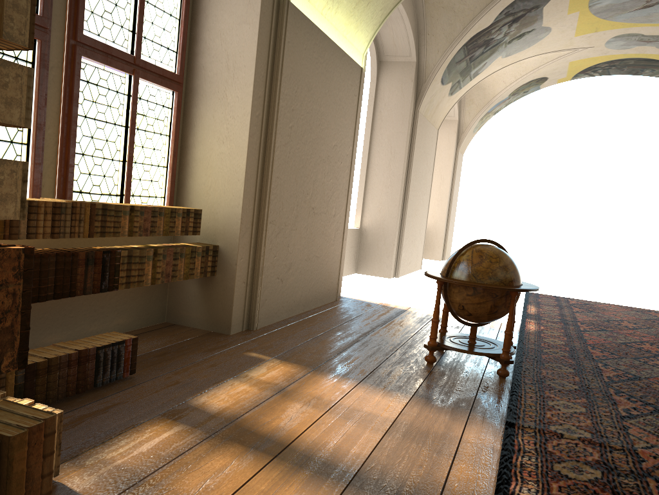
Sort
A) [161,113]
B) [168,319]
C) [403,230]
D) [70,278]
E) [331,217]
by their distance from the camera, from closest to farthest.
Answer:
1. [70,278]
2. [161,113]
3. [168,319]
4. [331,217]
5. [403,230]

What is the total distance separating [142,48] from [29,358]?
350 cm

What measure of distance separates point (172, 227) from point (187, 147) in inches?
55.4

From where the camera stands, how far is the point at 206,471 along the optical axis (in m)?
3.37

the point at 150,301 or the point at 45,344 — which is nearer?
the point at 45,344

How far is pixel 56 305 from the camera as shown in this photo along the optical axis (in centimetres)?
534

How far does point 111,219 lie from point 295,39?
3530mm

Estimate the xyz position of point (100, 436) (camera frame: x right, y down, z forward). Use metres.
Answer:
(-1.48, 1.14, 3.67)

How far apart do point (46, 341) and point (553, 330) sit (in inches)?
290

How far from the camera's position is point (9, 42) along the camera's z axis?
2467 mm

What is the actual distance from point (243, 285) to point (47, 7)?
345 cm

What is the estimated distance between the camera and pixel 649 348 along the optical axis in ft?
28.1

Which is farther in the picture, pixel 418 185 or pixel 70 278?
pixel 418 185

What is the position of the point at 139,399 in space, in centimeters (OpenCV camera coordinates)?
(-146, 108, 439)

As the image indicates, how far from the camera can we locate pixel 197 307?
22.4 feet

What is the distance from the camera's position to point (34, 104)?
15.7 ft

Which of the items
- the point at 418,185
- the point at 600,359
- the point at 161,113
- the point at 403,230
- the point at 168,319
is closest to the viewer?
the point at 161,113

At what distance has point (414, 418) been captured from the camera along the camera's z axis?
462 cm

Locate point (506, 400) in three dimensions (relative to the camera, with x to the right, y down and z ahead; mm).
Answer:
(1655, 1325, 5345)

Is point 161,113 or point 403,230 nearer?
point 161,113

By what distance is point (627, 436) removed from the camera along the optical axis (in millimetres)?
4662

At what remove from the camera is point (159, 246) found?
5.84 metres

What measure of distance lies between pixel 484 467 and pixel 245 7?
5331 mm
